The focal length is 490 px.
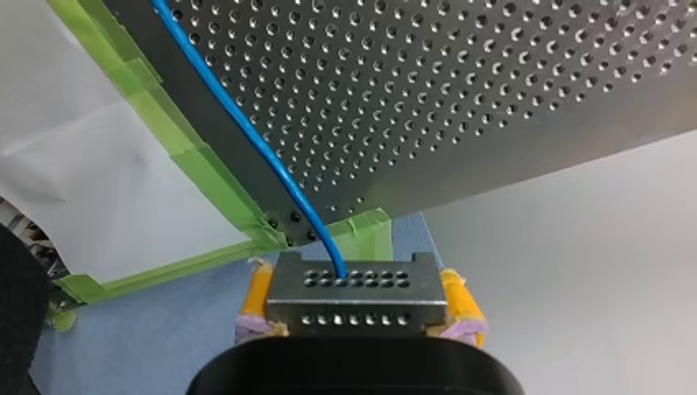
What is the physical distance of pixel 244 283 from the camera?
2.281 feet

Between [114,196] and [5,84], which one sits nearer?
[5,84]

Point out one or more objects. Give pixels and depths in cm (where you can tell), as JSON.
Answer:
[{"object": "green tape", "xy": [193, 160], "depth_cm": 47.1}, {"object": "connector", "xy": [354, 285]}]

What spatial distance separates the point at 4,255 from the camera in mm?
592

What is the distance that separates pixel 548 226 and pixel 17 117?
1.916ft

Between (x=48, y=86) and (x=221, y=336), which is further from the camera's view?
(x=221, y=336)

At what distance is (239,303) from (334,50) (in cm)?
43.8

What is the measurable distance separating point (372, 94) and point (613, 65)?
181 mm

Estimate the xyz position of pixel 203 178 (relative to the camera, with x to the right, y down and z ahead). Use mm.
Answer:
(-145, -32, 486)

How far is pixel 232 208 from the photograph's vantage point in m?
0.51

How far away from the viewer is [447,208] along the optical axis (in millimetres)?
626

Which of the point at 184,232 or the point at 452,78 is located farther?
the point at 184,232

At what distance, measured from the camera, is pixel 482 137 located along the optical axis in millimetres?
422

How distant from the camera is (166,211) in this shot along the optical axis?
1.735 feet

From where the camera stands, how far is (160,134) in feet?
1.49

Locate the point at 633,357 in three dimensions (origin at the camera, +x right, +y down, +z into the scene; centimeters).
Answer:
(41.3, 21.4, 72.5)

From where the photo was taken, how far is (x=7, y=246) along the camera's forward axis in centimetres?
59.8

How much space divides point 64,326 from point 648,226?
79.4 centimetres
